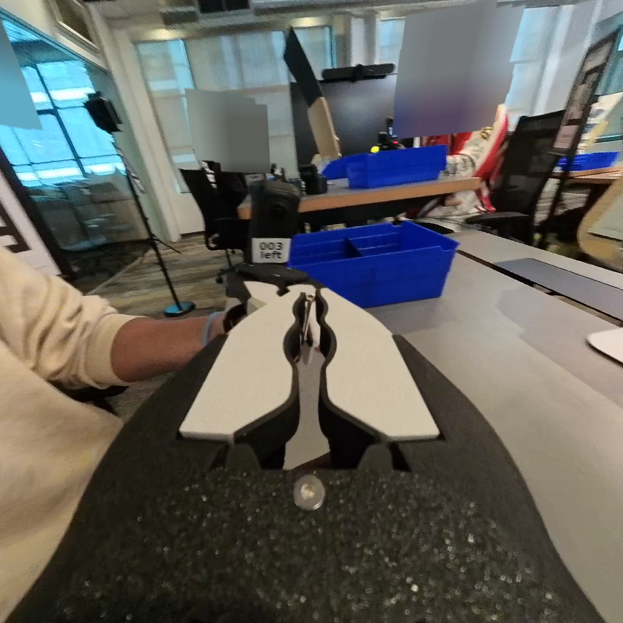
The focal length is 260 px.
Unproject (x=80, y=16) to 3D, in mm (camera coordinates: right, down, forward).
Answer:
(-2746, -3511, 3114)

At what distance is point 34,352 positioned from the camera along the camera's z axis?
32.6 cm

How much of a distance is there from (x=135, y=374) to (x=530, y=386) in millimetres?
496

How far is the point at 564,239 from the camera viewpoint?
227.1 centimetres

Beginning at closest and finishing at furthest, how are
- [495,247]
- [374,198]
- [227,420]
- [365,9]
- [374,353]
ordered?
1. [227,420]
2. [374,353]
3. [495,247]
4. [374,198]
5. [365,9]

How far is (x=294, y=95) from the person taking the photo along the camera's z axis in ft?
11.07

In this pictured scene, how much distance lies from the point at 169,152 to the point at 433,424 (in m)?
5.63

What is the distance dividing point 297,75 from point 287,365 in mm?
1481

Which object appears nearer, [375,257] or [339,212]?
[375,257]

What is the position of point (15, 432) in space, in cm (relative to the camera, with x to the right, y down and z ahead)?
(-29.6, 12.1, 26.1)

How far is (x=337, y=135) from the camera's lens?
355.2 cm

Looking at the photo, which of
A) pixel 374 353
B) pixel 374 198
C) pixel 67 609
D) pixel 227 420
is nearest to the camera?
pixel 67 609

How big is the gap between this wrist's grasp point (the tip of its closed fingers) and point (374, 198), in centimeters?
74.6

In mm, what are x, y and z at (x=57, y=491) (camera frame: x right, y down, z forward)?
(-276, 196, 284)

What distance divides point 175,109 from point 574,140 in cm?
516.4

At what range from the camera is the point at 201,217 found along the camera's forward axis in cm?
481.2

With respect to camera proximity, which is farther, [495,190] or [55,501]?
[495,190]

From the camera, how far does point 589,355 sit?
323 mm

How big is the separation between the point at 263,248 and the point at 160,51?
5533 mm

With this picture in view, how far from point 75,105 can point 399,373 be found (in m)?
5.57

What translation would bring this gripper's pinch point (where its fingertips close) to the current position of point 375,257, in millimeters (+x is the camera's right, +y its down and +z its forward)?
(104, -76, 275)

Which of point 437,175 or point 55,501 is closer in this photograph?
point 55,501

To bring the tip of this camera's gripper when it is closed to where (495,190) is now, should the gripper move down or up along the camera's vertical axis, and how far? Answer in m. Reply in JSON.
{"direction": "up", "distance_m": 0.666}

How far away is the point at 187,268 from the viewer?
126.24 inches

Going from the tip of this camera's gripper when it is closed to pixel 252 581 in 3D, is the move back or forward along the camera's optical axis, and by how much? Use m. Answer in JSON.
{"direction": "back", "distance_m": 0.104}

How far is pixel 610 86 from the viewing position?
425.7 centimetres

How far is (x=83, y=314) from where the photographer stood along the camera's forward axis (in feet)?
1.21
